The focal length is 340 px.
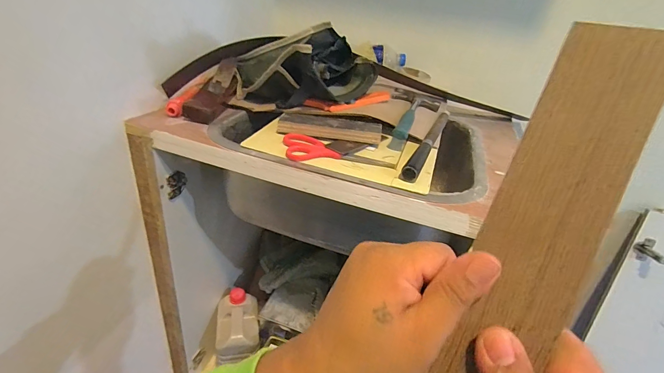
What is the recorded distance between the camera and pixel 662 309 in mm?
912

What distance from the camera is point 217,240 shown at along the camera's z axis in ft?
2.885

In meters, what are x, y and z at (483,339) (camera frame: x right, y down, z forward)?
(0.081, 0.082, 0.181)

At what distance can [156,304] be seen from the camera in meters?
0.779

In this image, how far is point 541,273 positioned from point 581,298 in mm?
1103

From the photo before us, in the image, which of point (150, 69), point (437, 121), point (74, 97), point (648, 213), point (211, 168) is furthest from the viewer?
point (648, 213)

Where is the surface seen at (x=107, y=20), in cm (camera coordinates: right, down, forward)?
(-33.0, -24.6, 49.7)

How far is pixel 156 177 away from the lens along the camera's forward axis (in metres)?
0.618

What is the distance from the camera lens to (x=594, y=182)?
0.183m

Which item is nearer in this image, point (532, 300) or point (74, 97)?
point (532, 300)

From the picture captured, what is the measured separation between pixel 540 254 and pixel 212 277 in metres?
0.886

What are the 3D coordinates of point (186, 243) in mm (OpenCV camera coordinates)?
(-330, 130, 764)

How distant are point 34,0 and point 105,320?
0.557 meters

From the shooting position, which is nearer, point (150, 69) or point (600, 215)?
point (600, 215)

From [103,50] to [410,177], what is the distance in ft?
1.610

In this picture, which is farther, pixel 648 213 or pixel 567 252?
pixel 648 213

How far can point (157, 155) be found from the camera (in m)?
0.603

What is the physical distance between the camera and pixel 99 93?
1.720 ft

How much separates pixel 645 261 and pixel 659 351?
0.264m

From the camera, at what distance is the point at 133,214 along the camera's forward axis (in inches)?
25.90

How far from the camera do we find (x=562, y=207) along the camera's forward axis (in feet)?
0.615

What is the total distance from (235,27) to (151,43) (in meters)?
0.273

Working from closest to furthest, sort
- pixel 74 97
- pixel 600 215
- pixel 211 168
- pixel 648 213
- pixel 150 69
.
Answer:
pixel 600 215 → pixel 74 97 → pixel 150 69 → pixel 211 168 → pixel 648 213
